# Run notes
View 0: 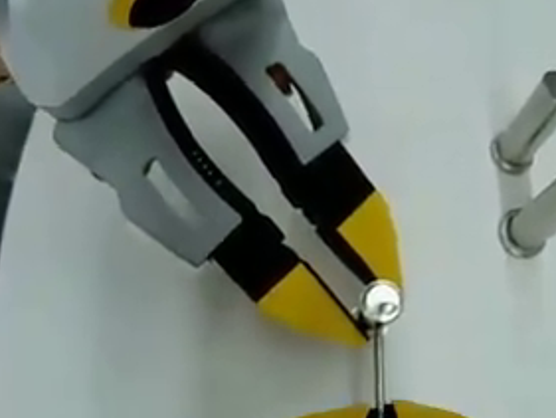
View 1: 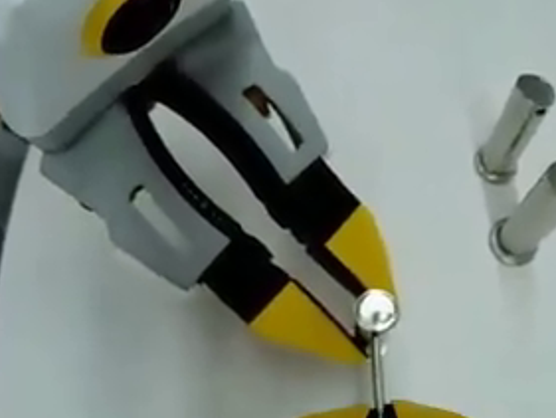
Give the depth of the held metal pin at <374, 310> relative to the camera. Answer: It's 0.121 metres away.
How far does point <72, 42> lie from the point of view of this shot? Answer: Somewhere near 0.075 metres.
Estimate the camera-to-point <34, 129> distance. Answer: That's 0.087 metres.
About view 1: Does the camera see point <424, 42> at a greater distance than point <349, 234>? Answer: Yes
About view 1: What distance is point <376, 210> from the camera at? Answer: That's 0.205 metres.
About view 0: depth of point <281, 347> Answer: Around 0.182 metres.
